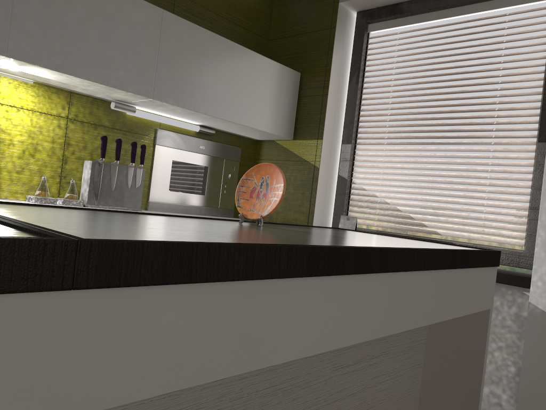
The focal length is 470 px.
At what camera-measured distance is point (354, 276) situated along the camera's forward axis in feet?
3.03

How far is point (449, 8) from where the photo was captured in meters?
2.61

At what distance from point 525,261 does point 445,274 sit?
1.23m

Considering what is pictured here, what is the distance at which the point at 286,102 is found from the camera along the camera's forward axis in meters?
2.96

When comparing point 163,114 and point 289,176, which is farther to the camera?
point 289,176

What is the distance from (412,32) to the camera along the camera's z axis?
11.7m

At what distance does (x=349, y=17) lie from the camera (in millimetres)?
3001

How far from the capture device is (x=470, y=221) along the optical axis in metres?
2.48

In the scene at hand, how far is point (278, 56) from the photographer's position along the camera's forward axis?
3.20 meters

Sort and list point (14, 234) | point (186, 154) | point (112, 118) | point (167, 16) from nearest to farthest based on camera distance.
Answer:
point (14, 234) → point (167, 16) → point (112, 118) → point (186, 154)

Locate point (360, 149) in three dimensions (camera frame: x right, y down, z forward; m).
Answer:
(0.54, -0.35, 2.95)

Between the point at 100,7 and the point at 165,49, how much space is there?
350 mm

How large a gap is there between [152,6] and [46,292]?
2026 millimetres

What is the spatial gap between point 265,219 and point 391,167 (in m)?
0.89

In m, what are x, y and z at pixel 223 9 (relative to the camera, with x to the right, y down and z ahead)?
(-0.31, -1.22, 2.95)

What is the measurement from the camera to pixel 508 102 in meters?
2.38

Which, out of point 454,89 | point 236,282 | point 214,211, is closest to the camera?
point 236,282

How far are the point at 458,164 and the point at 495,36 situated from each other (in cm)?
68

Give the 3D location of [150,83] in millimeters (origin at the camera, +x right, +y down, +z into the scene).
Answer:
(-578, -576, 2235)

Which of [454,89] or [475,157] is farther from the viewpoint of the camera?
[454,89]

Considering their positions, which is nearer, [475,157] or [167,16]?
[167,16]

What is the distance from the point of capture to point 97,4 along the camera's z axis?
6.61 ft

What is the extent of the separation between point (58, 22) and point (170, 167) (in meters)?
1.02
